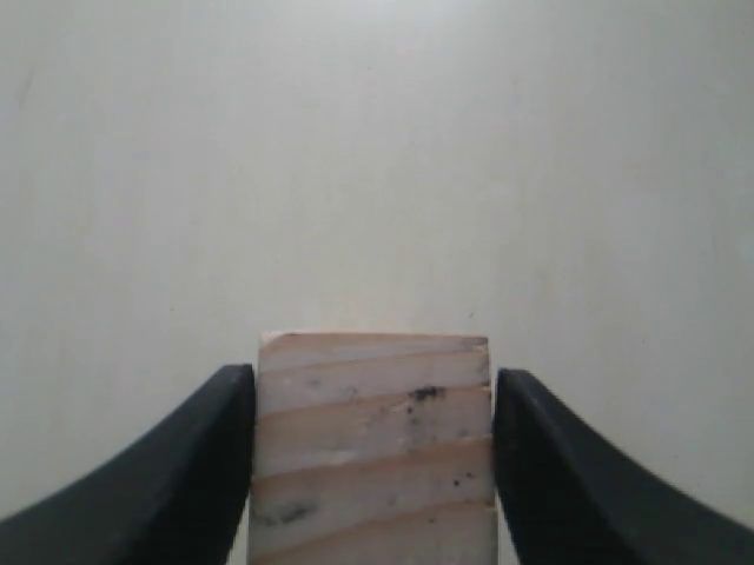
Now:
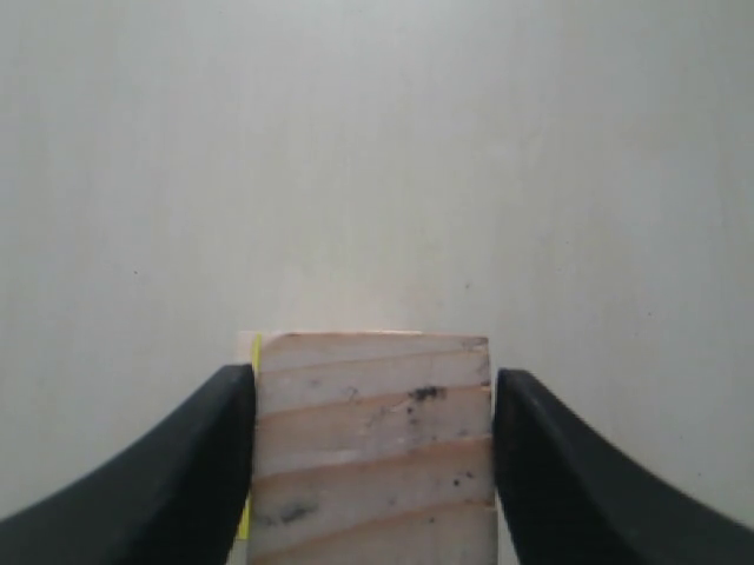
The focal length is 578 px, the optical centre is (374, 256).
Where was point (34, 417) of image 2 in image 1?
[84, 443]
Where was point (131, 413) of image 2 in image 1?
hidden
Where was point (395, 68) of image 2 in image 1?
[401, 122]
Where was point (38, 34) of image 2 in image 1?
[87, 104]
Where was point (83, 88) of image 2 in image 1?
[126, 150]
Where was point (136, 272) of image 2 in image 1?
[172, 312]
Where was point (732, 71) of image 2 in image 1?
[718, 112]
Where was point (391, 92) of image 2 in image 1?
[398, 143]
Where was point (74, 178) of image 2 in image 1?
[119, 229]
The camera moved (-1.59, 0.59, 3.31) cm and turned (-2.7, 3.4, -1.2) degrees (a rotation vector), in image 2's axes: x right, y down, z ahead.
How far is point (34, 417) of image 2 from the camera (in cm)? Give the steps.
Match in image 1: (84, 443)
Lens distortion: small
Corrected for the turn = (84, 443) rotated by (2.7, -3.4, 1.2) degrees = (40, 412)
Disparity in x = 40 - 34 = 6 px, too small to triangulate
Depth by eye: about 30.3 cm
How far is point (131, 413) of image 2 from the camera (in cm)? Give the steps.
Match in image 1: hidden, so can't triangulate
Depth by eye: about 30.5 cm
